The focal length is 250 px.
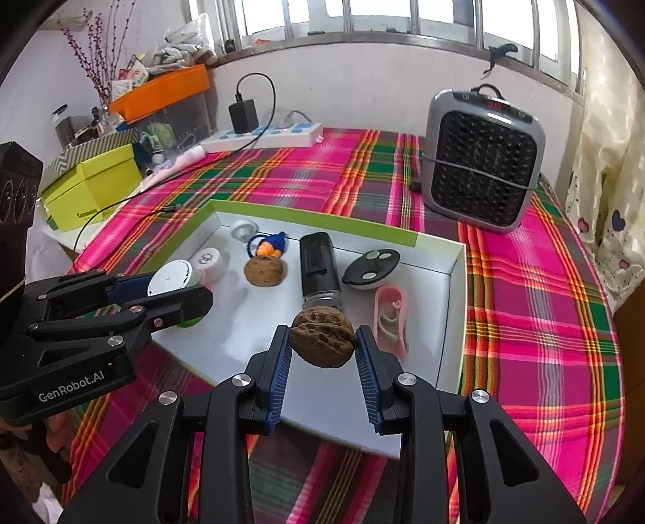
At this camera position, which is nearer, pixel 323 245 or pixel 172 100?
pixel 323 245

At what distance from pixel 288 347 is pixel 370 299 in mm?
88

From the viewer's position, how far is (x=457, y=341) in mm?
123

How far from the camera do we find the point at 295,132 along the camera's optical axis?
0.381m

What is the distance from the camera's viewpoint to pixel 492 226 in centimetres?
20.1

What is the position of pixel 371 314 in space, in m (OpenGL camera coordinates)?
(0.036, -0.031, -0.170)

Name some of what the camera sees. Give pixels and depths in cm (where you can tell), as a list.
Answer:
- yellow-green box (94, 185)
- brown walnut (322, 335): 10.1 cm

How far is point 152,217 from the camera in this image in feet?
0.981

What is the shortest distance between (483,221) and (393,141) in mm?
266

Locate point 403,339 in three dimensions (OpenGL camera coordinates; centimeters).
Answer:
(5.0, -4.1, -14.0)

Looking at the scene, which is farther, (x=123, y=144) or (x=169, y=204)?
(x=123, y=144)

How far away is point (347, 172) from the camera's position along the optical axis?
0.313 m

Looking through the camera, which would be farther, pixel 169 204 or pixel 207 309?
pixel 169 204

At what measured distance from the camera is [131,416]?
12.4 centimetres

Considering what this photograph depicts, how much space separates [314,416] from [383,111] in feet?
1.833

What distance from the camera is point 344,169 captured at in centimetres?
31.9

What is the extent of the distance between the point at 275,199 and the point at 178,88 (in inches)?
17.05

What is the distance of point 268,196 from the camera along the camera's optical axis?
286 millimetres
